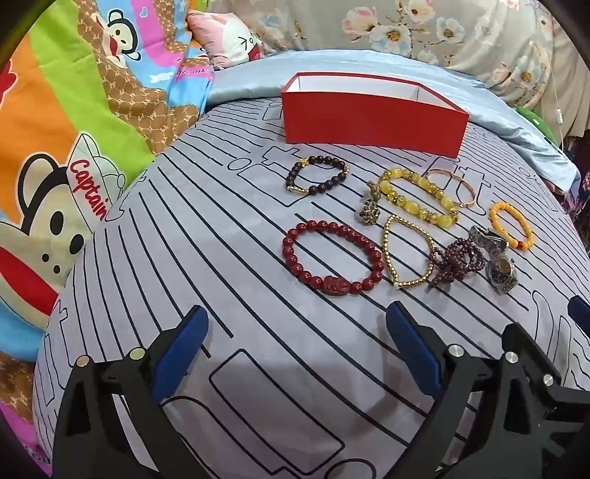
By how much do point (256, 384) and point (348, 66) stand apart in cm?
80.0

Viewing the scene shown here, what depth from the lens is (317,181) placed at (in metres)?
0.204

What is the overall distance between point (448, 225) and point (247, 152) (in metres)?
0.226

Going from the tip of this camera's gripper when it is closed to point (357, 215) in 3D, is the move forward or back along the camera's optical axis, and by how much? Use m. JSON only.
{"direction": "forward", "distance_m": 0.044}

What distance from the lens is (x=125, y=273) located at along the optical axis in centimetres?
14.7

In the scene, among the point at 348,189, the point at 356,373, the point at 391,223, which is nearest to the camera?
the point at 356,373

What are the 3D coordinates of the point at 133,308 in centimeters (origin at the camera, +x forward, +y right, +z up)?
(12.8, -11.7, -5.0)

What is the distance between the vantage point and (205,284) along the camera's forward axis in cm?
14.2

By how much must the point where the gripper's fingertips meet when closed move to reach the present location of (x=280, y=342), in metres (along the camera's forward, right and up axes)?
(-0.016, -0.008, -0.021)

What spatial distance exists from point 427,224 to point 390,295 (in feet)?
0.252

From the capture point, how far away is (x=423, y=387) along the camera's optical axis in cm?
6.2

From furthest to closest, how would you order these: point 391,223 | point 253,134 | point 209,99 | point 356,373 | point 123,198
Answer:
point 209,99 → point 253,134 → point 123,198 → point 391,223 → point 356,373

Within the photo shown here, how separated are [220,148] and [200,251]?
0.165 m

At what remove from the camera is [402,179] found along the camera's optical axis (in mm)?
201

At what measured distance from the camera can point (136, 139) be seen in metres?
0.282

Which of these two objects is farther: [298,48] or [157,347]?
[298,48]

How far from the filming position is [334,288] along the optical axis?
0.424ft

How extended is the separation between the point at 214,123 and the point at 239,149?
0.139 metres

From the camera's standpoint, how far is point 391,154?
23.2 centimetres

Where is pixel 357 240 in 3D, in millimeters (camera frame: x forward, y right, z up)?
(154, 44, 0)

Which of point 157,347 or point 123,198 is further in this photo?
point 123,198

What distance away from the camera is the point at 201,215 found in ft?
0.605

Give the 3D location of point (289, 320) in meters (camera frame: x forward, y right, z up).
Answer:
(0.123, -0.003, -0.046)

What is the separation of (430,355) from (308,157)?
21.6 cm

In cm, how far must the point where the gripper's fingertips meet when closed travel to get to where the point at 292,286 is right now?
0.9

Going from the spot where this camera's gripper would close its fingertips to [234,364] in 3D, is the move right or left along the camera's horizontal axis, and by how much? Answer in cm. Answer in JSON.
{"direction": "left", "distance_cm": 3.3}

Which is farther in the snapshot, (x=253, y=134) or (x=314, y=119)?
(x=253, y=134)
